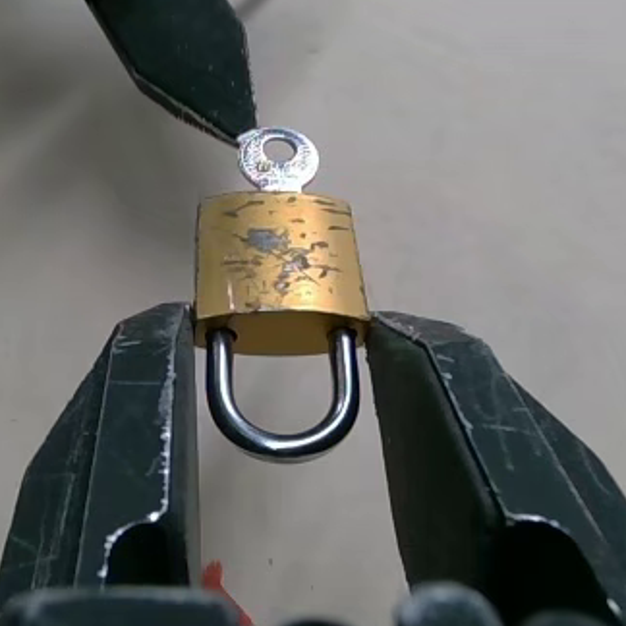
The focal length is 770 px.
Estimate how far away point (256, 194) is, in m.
0.111
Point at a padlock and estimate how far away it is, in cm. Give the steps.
Location: (281, 281)
Edges: (196, 294), (364, 294)
Apparent size = 364 - 196 = 168 px
Real size ~ 2.3 cm
Depth = focal length * real size / apparent size = 770 * 2.3 / 168 = 10.5 cm
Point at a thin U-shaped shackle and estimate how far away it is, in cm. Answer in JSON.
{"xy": [277, 449], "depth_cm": 9.7}
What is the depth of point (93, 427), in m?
0.071
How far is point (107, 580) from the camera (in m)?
0.057
